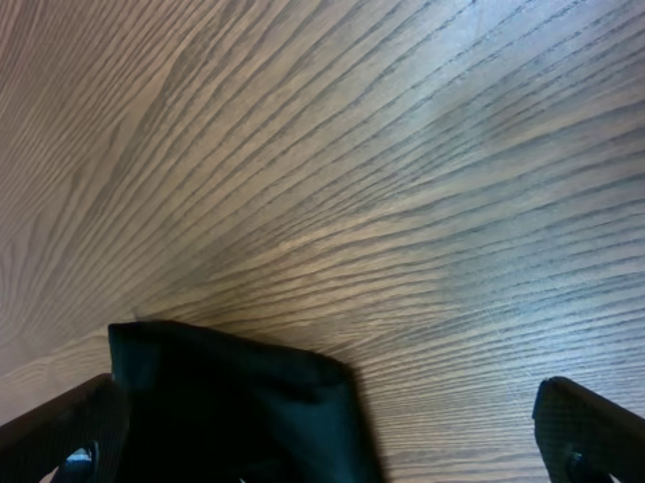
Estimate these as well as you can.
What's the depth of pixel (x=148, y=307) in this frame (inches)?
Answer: 14.7 inches
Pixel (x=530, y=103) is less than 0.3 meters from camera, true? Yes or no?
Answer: yes
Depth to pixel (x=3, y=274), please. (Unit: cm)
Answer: 50.7 centimeters
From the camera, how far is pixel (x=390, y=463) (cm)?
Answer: 30.3 centimeters
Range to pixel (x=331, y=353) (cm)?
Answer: 28.3 centimeters
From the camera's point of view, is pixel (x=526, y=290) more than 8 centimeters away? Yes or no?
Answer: yes
